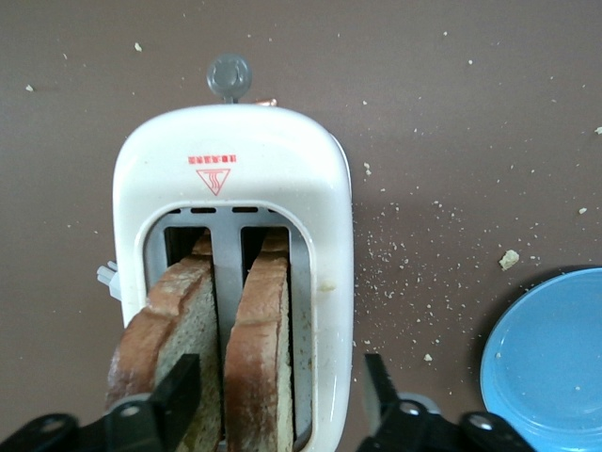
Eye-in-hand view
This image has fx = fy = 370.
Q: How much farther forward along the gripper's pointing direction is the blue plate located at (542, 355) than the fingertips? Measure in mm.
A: Looks like 176 mm.
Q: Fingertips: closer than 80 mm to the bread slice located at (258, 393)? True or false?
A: True
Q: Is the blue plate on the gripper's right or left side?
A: The answer is right.
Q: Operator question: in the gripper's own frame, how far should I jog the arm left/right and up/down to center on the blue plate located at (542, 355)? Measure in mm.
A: Move the gripper 238 mm right and 73 mm down.
